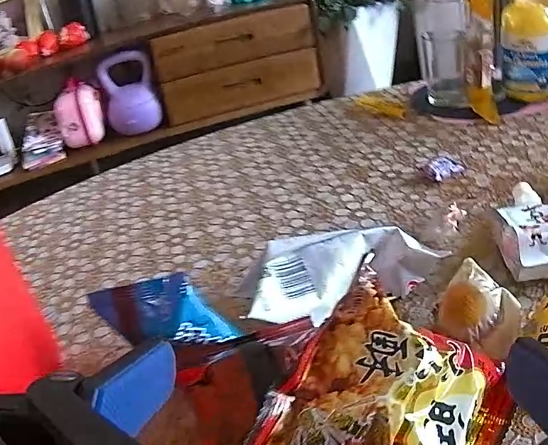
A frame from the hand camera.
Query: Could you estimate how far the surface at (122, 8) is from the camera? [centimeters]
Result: Roughly 177.6cm from the viewpoint.
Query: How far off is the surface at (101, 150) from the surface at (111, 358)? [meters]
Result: Around 1.443m.
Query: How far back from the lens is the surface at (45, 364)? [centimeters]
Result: Close to 28.9cm.
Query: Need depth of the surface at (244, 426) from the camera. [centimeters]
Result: 20.5cm or so.
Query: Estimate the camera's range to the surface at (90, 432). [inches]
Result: Looks like 3.1in.
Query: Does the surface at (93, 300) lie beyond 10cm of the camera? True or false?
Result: True
